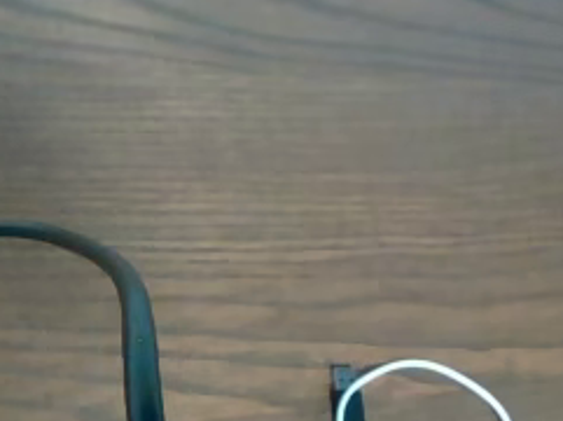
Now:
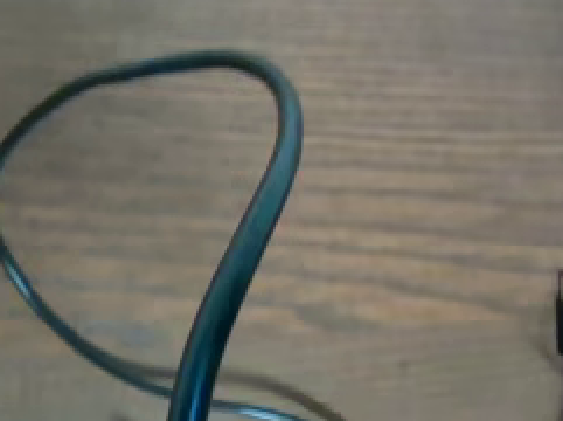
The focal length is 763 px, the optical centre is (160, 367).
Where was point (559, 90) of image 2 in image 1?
[324, 202]
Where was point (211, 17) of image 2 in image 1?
out of view
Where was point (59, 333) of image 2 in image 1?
out of view
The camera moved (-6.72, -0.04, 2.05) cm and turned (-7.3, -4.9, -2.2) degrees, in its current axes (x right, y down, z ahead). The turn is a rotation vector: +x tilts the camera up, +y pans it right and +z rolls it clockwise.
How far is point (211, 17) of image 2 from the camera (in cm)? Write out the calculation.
Match in image 1: out of view, so can't triangulate
Depth by eye ≈ 33.3 cm
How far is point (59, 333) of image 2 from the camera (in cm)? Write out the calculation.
Match in image 1: out of view, so can't triangulate
Depth by eye ≈ 30.5 cm
